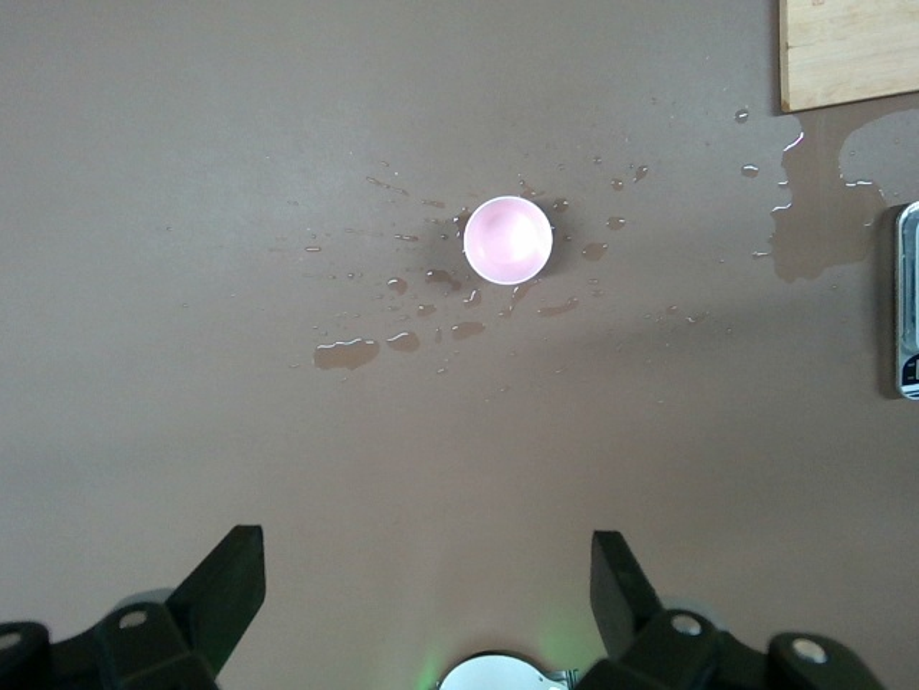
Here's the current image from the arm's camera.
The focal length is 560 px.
Operator: Am I supposed to move up or down in my camera frame to point at the pink cup at (x=509, y=230)?
Robot: Up, in the image.
Operator: Depth of the pink cup at (x=509, y=230) from the viewer (cm)?
Robot: Somewhere near 50.2cm.
Operator: Which direction, left or right, aligns the end effector with the pink cup at (x=509, y=230)?
Robot: My answer: right.
